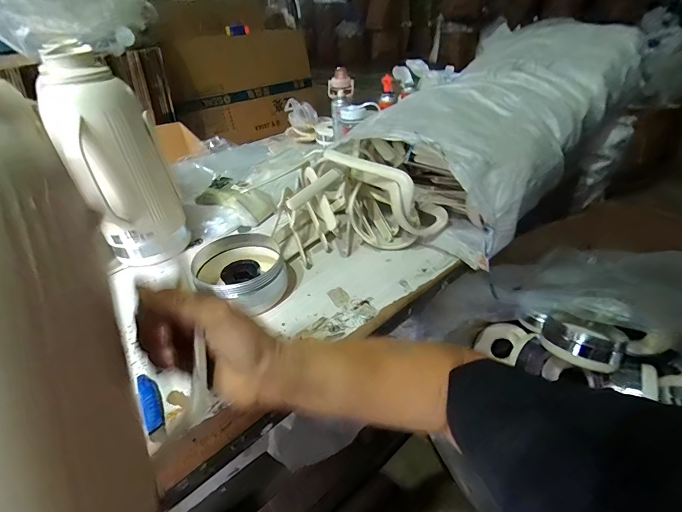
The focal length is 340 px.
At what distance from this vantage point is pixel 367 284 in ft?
2.041

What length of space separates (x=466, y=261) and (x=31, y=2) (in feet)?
7.665

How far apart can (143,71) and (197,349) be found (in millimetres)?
2061

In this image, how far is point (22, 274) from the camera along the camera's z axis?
0.162m

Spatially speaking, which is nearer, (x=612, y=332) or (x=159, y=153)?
(x=159, y=153)

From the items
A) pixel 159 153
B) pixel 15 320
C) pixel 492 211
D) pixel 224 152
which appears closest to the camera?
pixel 15 320

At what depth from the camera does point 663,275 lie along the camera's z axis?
2.208ft

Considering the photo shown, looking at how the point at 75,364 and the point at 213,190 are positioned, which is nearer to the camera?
the point at 75,364

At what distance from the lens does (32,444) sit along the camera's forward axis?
0.590ft

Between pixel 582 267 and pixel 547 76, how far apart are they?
18.46 inches

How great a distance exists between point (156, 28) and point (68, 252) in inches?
88.08

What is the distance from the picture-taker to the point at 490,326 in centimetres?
97.8

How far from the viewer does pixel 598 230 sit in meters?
0.752

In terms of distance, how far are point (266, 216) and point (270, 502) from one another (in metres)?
0.688

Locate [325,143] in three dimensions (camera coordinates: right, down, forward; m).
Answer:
(-0.053, -0.380, 1.159)

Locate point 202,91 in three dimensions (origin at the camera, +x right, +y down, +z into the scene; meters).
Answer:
(-0.877, -1.034, 2.166)

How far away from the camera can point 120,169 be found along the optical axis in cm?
60.4

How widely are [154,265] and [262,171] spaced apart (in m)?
0.362

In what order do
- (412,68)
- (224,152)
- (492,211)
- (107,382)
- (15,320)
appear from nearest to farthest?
(15,320), (107,382), (492,211), (224,152), (412,68)

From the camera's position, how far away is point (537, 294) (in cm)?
89.4

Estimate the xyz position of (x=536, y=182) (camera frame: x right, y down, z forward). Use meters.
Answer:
(0.367, -0.137, 0.643)

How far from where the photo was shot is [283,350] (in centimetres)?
26.4

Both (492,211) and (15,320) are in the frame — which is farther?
(492,211)
